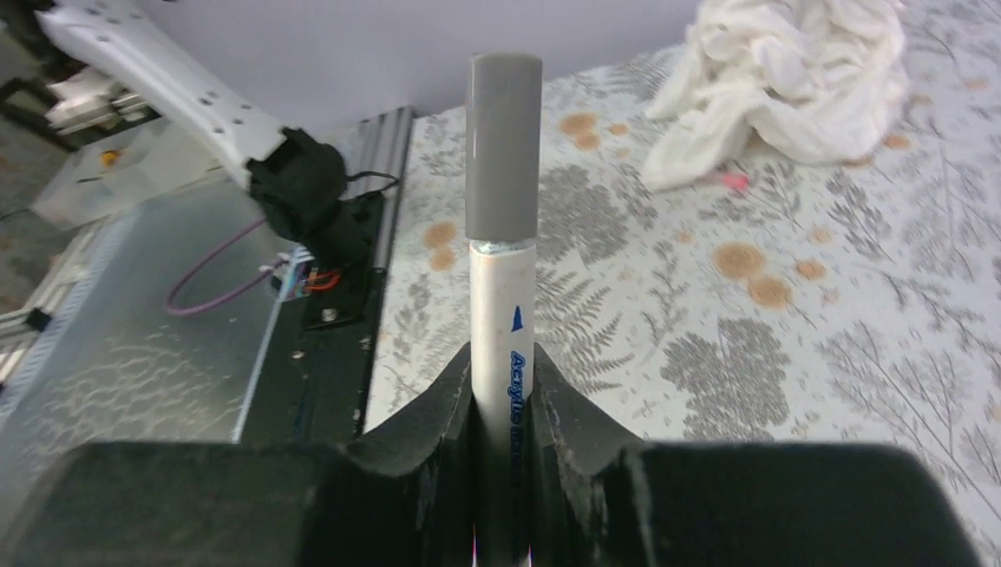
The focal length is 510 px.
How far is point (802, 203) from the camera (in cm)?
45.1
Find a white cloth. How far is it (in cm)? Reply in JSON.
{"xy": [786, 71], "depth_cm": 48.4}
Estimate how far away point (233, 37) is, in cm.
69.4
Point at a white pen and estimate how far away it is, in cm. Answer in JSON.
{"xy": [505, 73], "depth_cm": 8.2}
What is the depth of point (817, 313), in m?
0.384
